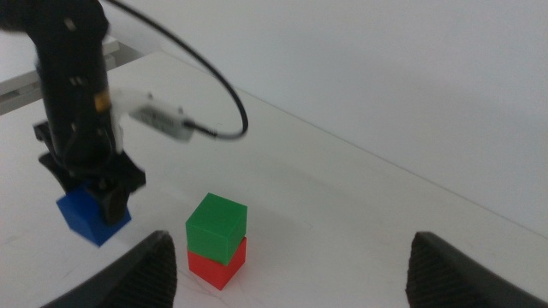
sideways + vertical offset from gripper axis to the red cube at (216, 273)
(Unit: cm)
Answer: 7.5 cm left, 21.8 cm down
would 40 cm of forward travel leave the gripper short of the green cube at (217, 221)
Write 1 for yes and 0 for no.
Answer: 0
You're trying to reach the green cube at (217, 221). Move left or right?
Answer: left
